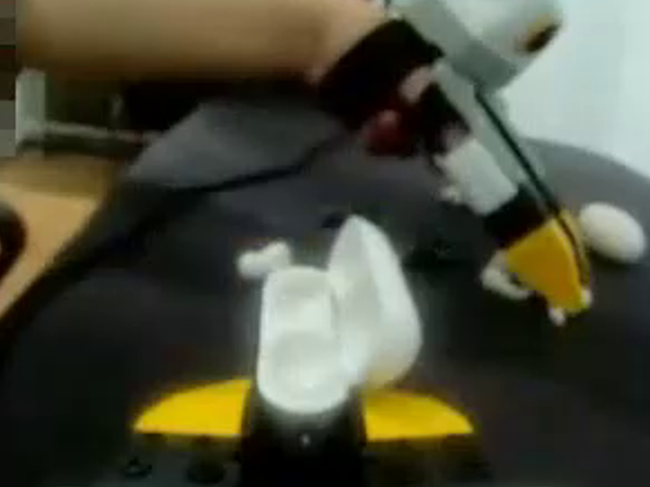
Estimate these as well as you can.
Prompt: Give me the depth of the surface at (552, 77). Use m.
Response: 0.960 m.

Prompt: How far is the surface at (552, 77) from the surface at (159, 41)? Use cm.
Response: 98.4 cm.

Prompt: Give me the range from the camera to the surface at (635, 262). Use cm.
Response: 28.3 cm.

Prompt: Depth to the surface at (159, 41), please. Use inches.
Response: 9.7 in.

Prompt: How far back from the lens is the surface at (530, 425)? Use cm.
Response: 13.6 cm.

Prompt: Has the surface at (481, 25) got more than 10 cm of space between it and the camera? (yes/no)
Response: Yes.

